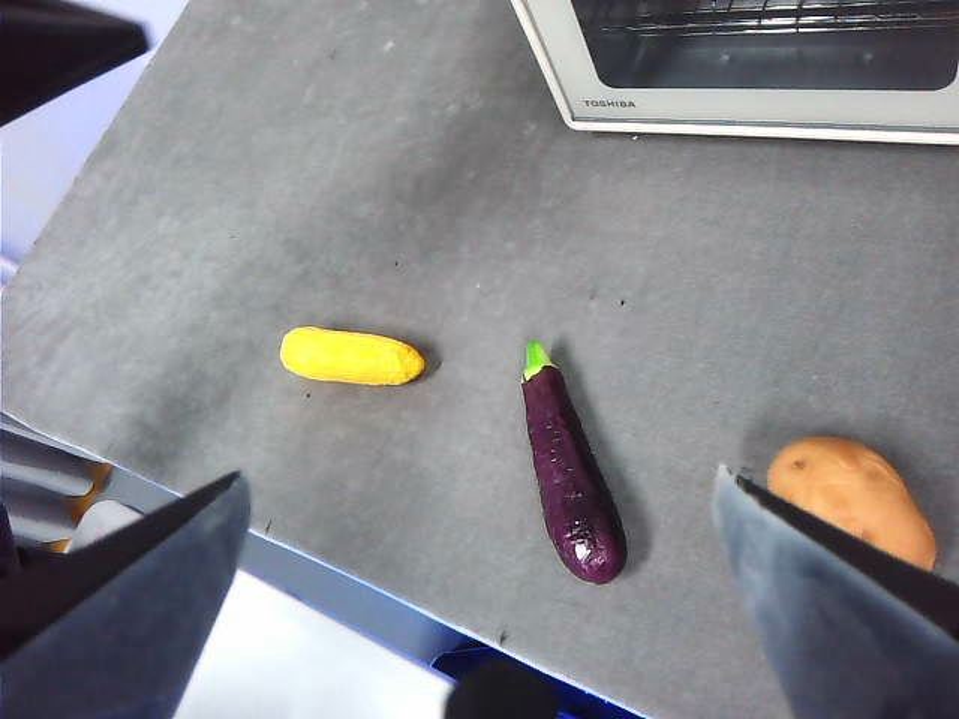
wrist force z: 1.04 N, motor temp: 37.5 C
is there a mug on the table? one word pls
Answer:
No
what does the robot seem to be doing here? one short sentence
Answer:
It looks like it's getting ready to pick up one of the vegetables on the table.
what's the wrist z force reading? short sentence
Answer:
The wrist z force reads 1.04 N.
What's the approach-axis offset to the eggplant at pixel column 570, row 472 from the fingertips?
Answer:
The along-axis distance from the fingertips to the eggplant at pixel column 570, row 472 works out to 25.5 centimeters.
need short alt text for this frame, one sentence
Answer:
A gripper's view of a few toy-like vegetables on a grey surface near a Toshiba oven.
